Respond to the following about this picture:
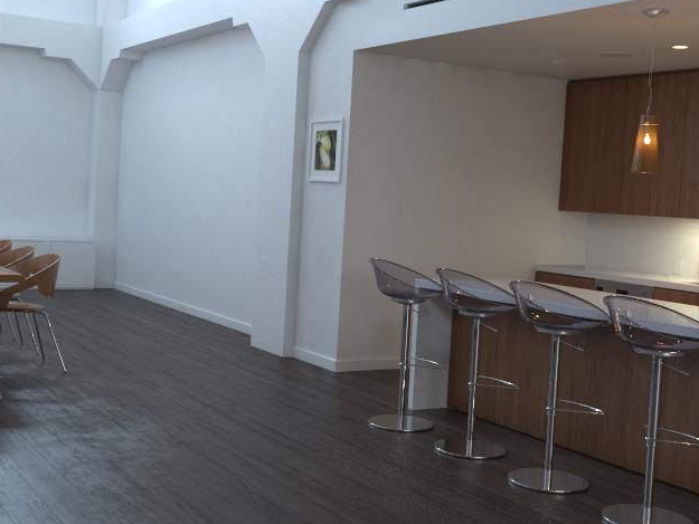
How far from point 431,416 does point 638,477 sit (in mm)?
1521

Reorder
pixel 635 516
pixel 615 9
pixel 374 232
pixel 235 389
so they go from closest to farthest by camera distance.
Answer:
1. pixel 635 516
2. pixel 615 9
3. pixel 235 389
4. pixel 374 232

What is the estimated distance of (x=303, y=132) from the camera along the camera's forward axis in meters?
8.23

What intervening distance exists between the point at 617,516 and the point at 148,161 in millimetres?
8511

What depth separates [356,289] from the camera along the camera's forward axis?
7.81 meters

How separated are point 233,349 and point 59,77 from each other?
5.72 metres

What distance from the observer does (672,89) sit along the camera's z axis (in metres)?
7.83

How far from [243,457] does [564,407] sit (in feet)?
6.22

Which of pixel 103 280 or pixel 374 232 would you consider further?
pixel 103 280

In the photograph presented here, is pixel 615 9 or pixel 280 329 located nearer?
pixel 615 9

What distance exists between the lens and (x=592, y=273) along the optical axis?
8223 mm

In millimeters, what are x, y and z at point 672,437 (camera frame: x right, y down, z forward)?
(1640, 890, 5124)

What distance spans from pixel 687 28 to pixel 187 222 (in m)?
6.20

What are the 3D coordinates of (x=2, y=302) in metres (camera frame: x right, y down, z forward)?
(-2.41, 0.28, 6.82)

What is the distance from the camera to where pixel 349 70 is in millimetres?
7655

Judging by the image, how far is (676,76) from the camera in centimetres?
780

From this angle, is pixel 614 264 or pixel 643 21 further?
pixel 614 264

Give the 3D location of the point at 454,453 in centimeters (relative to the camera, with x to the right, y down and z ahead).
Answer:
(57, 104, 545)

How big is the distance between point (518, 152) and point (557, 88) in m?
0.71

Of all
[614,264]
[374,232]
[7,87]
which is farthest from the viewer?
[7,87]

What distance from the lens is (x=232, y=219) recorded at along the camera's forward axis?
32.3ft

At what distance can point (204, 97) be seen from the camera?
10476 millimetres

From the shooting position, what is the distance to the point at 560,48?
23.1 ft
